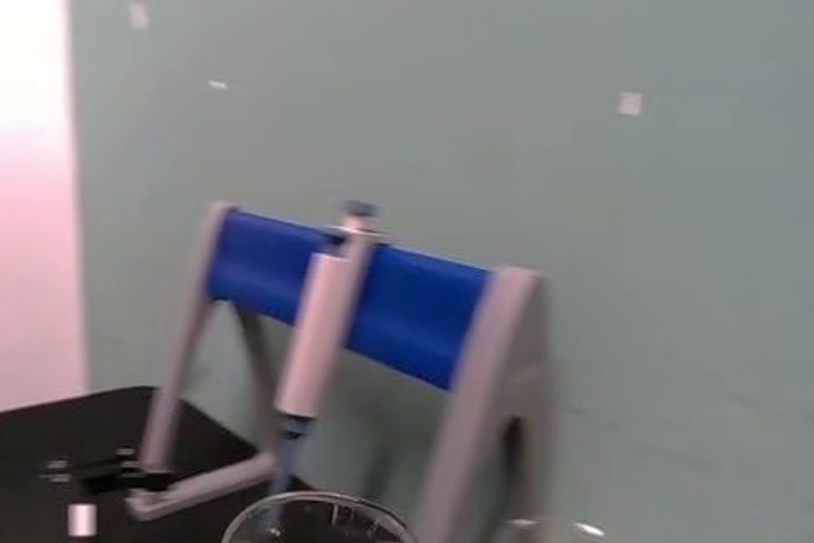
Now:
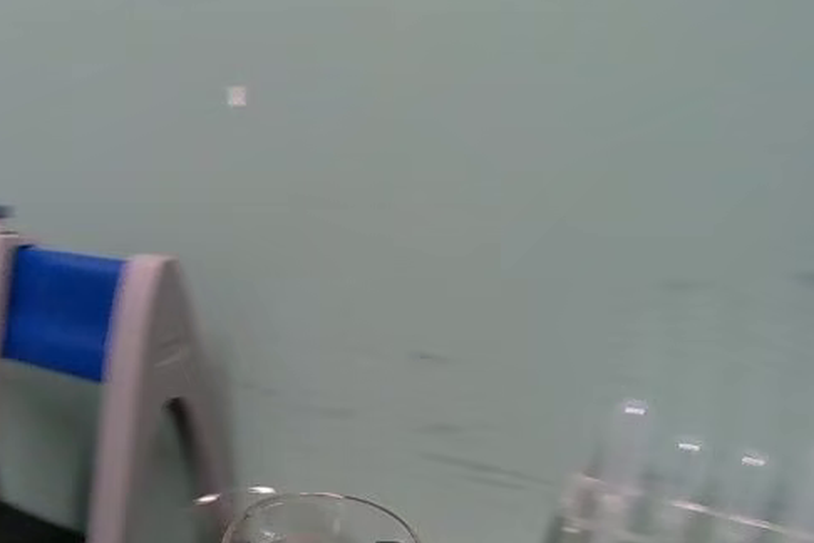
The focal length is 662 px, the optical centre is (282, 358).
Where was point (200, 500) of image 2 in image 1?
[515, 521]
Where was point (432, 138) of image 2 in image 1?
out of view
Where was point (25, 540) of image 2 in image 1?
hidden
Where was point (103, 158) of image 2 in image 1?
[458, 161]
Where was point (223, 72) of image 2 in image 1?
[618, 78]
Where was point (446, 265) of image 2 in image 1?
out of view
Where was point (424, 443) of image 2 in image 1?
[810, 521]
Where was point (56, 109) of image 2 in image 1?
[416, 111]
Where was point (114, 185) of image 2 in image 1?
[466, 189]
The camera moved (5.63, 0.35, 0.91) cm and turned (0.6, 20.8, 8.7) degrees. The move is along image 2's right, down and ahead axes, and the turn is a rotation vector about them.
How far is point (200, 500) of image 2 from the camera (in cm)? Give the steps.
Match in image 1: (515, 521)
Lens distortion: small
With the camera's turn undone = (515, 521) rotated by (-0.6, -20.8, -8.7) degrees = (288, 501)
Shift in x = 288 - 200 = 88 px
Pixels from centre = 288 - 282 = 6 px
Depth = (focal length * move right - pixels from centre * move ahead) / shift = (662 * 5.63 - 6 * 0.91) / 88 = (3727.06 - 5.46) / 88 = 3721.6 / 88 = 42.3 cm
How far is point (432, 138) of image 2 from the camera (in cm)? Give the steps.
Match in image 1: out of view, so can't triangulate
Depth by eye: about 34.5 cm
